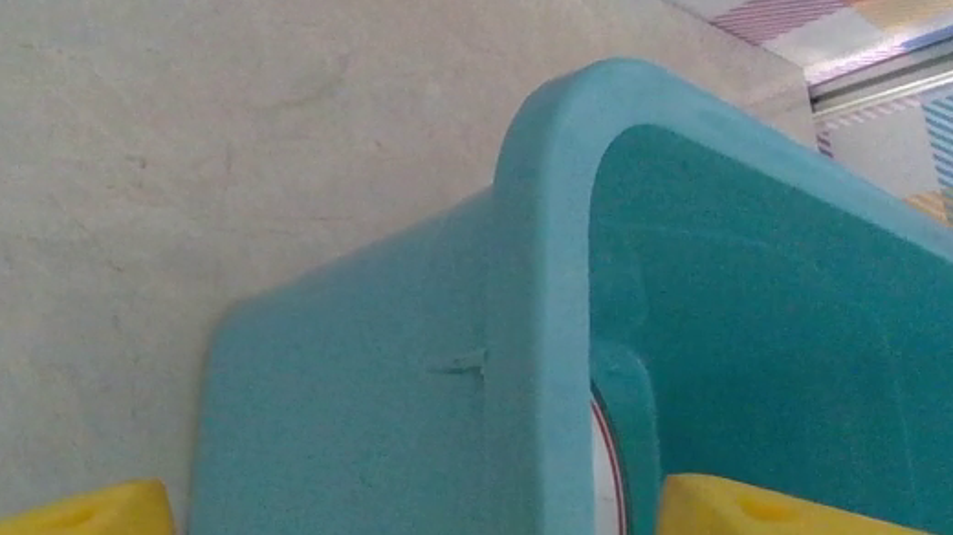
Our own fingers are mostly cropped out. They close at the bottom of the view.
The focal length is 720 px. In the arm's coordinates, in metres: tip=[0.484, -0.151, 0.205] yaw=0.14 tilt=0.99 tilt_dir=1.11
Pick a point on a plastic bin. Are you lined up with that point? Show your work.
Plastic bin: at (664, 268)
Spot straight below the gripper: (36, 492)
Error right in the image: about 0.190 m
Error up in the image: about 0.081 m
Image right, in the arm's axes = (cos(yaw), sin(yaw)) = (cos(0.14), sin(0.14)) = (0.990, 0.140)
Image up, in the arm's axes = (-sin(yaw), cos(yaw)) = (-0.140, 0.990)
Move = error right * image right + error up * image up = 0.190 * (0.990, 0.140) + 0.081 * (-0.140, 0.990) = (0.177, 0.107) m
Goal = tip + move = (0.484, -0.151) + (0.177, 0.107) = (0.661, -0.044) m
Length of the move = sqrt(0.177^2 + 0.107^2) = 0.207 m
Lined up (within 0.02 m)? 0.207 >= 0.02, so no
